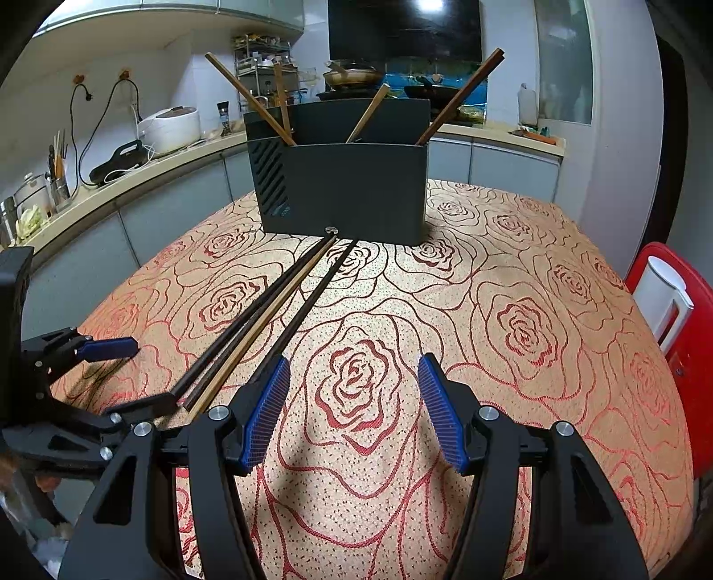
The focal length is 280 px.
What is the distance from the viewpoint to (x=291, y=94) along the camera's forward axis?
1314 millimetres

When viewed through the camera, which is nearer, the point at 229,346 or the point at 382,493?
the point at 382,493

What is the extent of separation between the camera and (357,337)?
0.198 m

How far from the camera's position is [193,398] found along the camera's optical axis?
15.0cm

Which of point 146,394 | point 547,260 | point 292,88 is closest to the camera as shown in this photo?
point 146,394

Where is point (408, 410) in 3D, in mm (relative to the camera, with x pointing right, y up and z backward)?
(32, -69, -150)

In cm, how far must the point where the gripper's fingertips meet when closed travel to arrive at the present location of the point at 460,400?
5.7

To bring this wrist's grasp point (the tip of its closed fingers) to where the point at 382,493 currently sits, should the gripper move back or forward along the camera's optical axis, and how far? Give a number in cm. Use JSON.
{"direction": "back", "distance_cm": 1.9}

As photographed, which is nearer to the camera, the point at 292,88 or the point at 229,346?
the point at 229,346

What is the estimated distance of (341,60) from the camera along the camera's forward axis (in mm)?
1164

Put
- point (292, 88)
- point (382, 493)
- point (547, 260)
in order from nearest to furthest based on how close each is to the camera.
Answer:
point (382, 493) < point (547, 260) < point (292, 88)

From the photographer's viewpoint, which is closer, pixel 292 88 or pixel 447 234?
pixel 447 234

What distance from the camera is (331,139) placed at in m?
0.287

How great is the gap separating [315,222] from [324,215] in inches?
0.65

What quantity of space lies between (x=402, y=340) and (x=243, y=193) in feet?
3.193

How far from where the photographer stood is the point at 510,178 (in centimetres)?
89.8

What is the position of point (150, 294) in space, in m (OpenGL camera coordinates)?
(-0.234, -0.002, -0.252)

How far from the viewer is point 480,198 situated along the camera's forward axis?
0.442 meters

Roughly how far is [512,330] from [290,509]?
198 millimetres

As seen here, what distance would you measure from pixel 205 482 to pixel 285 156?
30.4 cm

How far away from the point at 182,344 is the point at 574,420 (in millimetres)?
302

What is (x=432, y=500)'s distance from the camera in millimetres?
105

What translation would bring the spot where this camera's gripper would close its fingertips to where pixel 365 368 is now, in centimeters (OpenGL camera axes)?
(0.6, -1.3, -4.7)

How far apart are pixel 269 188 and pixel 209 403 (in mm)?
252

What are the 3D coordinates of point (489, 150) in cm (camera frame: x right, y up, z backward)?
(52.2, 55.3, -86.9)

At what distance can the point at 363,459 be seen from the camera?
12.6 centimetres

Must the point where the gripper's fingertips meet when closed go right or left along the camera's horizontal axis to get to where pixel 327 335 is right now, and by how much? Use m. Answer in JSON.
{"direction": "left", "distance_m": 0.021}
